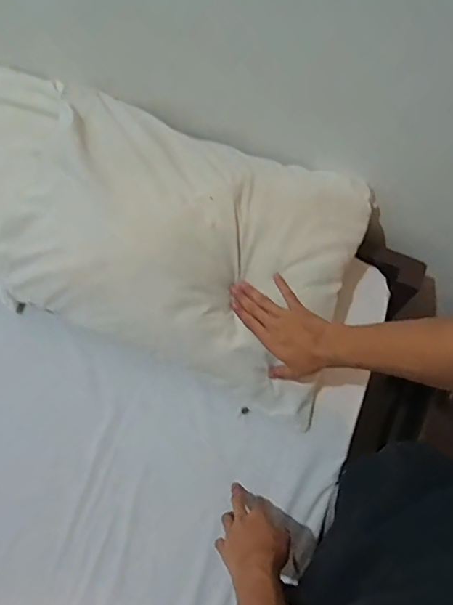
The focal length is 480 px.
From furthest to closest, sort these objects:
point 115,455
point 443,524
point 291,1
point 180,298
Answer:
point 115,455 > point 180,298 > point 291,1 > point 443,524

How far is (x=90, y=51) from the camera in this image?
0.757 meters

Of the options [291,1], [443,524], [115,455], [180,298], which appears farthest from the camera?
[115,455]

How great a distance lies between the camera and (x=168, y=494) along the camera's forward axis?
0.833 metres

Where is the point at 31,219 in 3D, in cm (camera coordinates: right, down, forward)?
(-30.5, -13.0, 76.6)

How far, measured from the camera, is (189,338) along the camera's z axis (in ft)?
2.438

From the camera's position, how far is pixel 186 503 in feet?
2.725

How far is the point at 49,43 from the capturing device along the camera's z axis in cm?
78.6

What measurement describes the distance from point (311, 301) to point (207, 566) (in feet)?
1.550

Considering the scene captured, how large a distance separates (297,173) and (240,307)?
238mm

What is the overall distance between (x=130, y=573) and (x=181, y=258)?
0.516 m

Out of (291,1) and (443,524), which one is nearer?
(443,524)

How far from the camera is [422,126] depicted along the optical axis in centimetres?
48.9

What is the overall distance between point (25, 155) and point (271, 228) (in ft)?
1.473

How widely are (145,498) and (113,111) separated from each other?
0.655m

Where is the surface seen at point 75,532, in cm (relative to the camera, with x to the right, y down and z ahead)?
(-24.8, 37.9, 80.1)

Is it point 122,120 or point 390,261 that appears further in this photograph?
point 390,261

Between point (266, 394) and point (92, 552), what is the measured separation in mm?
382

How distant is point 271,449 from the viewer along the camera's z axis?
2.636ft

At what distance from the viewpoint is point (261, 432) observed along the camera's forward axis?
2.655ft

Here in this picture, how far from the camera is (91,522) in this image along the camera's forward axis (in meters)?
0.807

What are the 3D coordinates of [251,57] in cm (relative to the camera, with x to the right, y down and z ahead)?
(3.1, -29.6, 57.5)

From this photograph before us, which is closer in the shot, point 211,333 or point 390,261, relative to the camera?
point 211,333
